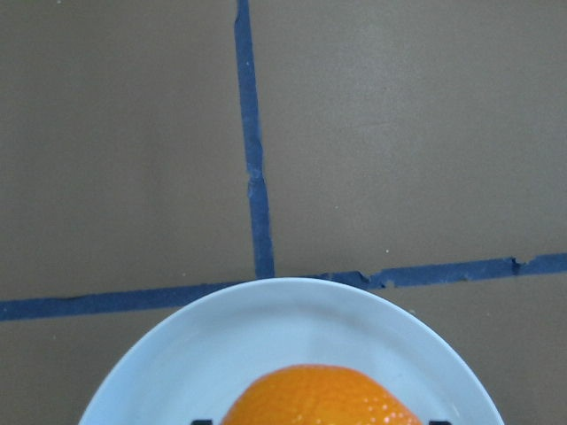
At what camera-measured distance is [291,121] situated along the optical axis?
228 millimetres

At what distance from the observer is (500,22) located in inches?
9.69

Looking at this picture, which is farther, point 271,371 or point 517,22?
point 517,22

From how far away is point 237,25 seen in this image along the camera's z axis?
0.245 meters

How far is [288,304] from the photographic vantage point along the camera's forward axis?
18.9 cm

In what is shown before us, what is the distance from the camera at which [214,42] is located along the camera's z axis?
0.792 ft

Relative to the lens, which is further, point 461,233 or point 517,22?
point 517,22

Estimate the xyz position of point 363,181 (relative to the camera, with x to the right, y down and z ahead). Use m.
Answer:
(0.042, -0.016, 0.218)

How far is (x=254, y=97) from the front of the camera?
232 millimetres

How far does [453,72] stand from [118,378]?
23.5 centimetres

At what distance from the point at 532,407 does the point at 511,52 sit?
0.193 meters

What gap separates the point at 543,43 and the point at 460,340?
18.2cm

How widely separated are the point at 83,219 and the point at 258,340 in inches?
4.30

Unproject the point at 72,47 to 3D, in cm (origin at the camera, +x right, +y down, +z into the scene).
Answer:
(-12.4, -9.6, 23.9)

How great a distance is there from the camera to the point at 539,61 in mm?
238

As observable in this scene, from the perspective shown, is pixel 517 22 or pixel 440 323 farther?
pixel 517 22

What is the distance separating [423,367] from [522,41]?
0.197 m

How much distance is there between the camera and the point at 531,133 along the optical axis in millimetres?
226

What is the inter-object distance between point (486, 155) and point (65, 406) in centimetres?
24.6

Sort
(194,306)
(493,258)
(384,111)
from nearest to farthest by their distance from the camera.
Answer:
1. (194,306)
2. (493,258)
3. (384,111)

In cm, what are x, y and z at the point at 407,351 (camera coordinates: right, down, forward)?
(5.6, 6.4, 18.6)

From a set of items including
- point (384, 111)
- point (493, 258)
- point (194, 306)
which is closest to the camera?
point (194, 306)

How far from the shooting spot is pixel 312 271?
205 millimetres
